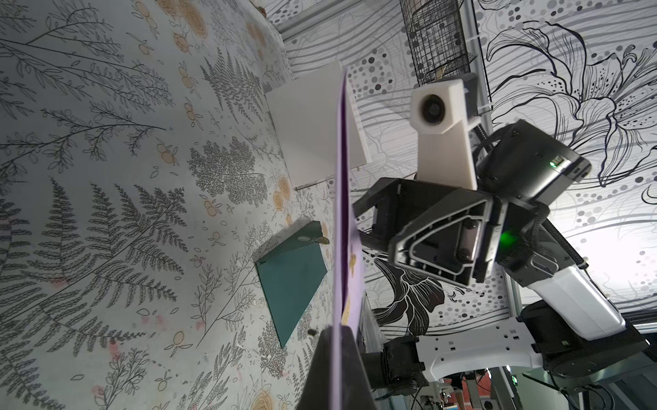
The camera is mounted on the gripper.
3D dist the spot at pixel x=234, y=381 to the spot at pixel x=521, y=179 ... 31.9 cm.
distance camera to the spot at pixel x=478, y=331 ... 42.9 cm.
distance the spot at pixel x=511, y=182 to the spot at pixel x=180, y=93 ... 33.4 cm.
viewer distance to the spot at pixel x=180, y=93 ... 23.5 cm.
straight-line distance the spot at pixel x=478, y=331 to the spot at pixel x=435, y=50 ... 60.7 cm.
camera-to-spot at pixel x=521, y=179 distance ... 21.2 cm.
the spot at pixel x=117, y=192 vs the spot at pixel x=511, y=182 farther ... The spot at pixel x=511, y=182.
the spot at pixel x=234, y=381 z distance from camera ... 21.7 cm.
